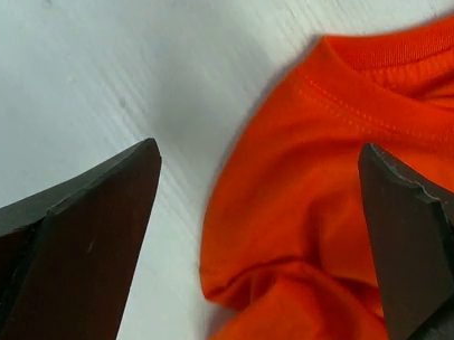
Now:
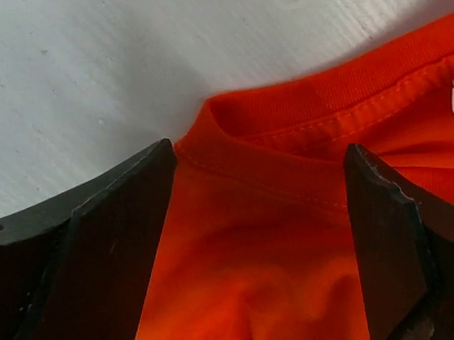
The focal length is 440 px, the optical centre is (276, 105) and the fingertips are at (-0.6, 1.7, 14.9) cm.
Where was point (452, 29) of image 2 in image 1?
out of view
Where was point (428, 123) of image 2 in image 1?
out of view
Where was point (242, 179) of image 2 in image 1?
[339, 99]
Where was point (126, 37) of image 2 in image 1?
out of view
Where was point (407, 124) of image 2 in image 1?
out of view
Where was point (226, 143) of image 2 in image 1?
[337, 66]
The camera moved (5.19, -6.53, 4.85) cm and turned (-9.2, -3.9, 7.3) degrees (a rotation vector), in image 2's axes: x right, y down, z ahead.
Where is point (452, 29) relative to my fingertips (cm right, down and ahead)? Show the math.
Same point in image 1: out of view, so can't triangulate
Depth ≈ 14.0 cm
Right of the camera = (x - centre x) * depth / focal length = (452 - 276) * 14.0 / 440 = 5.6 cm
Down from the camera = (y - centre y) * depth / focal length = (29 - 105) * 14.0 / 440 = -2.4 cm
From the fingertips = (right, down, depth) - fingertips = (5.6, -2.4, 14.0) - (-0.6, 1.7, 14.9) = (6.2, -4.1, -0.9) cm
Between the fingers? no
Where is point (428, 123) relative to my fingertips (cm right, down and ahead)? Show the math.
Same point in image 1: out of view, so can't triangulate
Depth ≈ 15.1 cm
Right of the camera = (x - centre x) * depth / focal length = (428 - 276) * 15.1 / 440 = 5.2 cm
Down from the camera = (y - centre y) * depth / focal length = (123 - 105) * 15.1 / 440 = 0.6 cm
From the fingertips = (right, down, depth) - fingertips = (5.2, 0.6, 15.1) - (-0.6, 1.7, 14.9) = (5.8, -1.1, 0.2) cm
Between the fingers? no
